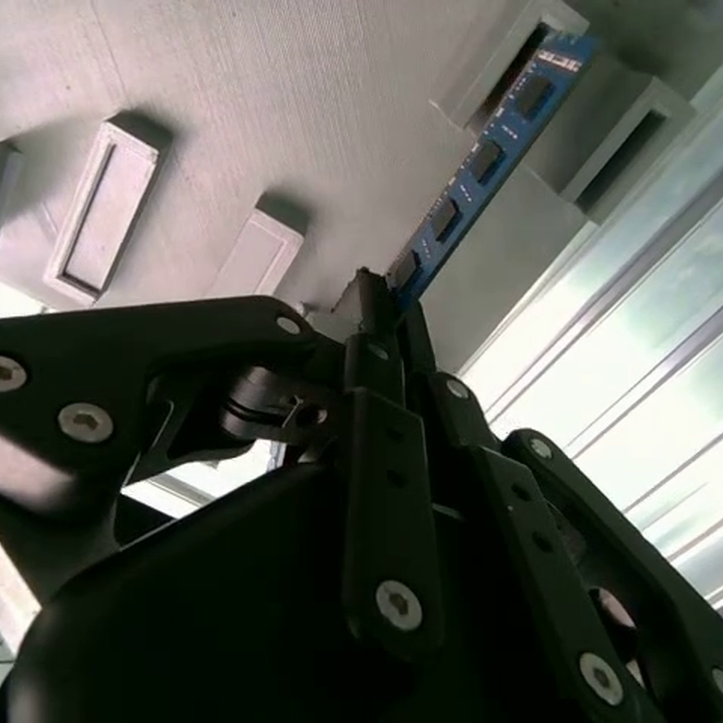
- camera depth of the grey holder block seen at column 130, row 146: 17 cm
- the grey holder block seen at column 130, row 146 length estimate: 6 cm
